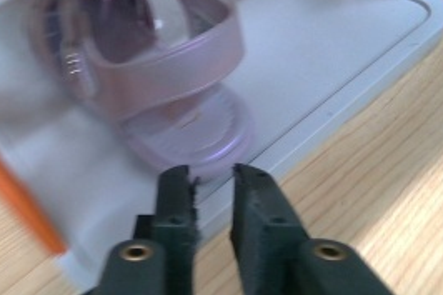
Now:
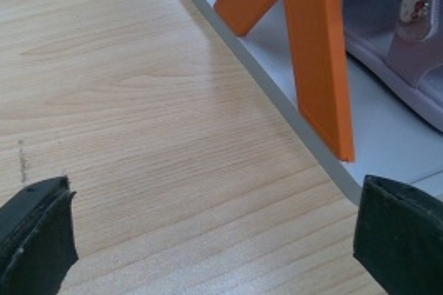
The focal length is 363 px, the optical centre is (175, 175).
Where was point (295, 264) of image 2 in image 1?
out of view
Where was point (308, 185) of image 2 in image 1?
[39, 286]
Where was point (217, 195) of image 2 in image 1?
out of view
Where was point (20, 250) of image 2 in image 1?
on the gripper
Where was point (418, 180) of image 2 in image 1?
hidden
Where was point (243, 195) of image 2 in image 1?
out of view
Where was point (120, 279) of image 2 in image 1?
out of view
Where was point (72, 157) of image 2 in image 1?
out of view
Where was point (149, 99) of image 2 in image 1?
out of view
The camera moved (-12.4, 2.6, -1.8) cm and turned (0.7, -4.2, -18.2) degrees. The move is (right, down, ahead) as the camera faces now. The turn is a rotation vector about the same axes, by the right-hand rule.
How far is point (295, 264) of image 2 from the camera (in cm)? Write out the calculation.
In image 1: out of view, so can't triangulate
Estimated depth ≈ 15.3 cm
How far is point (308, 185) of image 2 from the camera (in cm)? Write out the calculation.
In image 1: (39, 286)
Lens distortion: small
Corrected for the turn = (39, 286) rotated by (-0.7, 4.2, 18.2) degrees = (40, 245)
Disparity in x = 40 − 308 = -268 px
Pixels from centre = 40 − 175 = -135 px
Depth = (focal length × move right − pixels from centre × move ahead) ÷ disparity = (363 × (-12.4) − (-135) × (-1.8)) ÷ (-268) = (-4501.2 − 243) ÷ (-268) = -4744.2 ÷ (-268) = 17.7 cm
